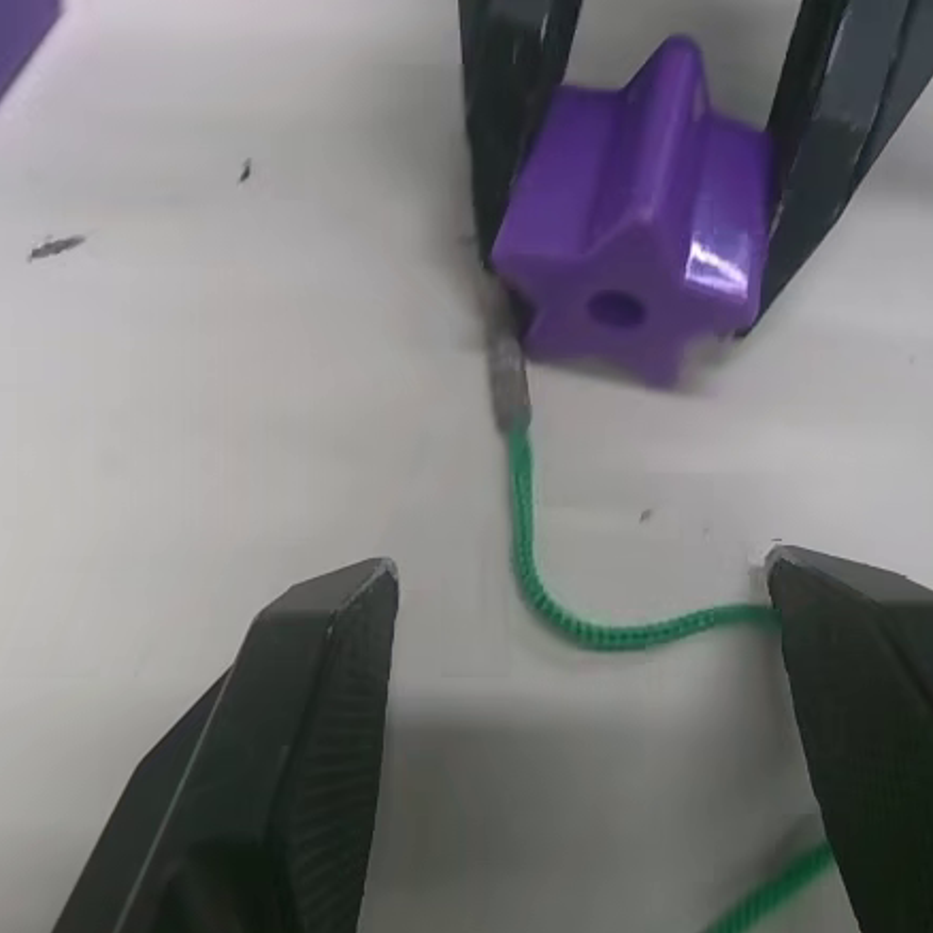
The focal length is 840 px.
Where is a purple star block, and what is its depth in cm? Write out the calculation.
Position in the image: (633, 235)
Edges: (608, 358), (678, 40)
Size in pixels = sqrt((678 - 608)**2 + (358 - 40)**2) = 326 px
True size ~ 4.0 cm
Depth = focal length * true size / size in pixels = 840 * 4.0 / 326 = 10.3 cm
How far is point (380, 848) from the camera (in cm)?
9.0
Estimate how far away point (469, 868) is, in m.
0.090
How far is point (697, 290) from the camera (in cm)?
9.8
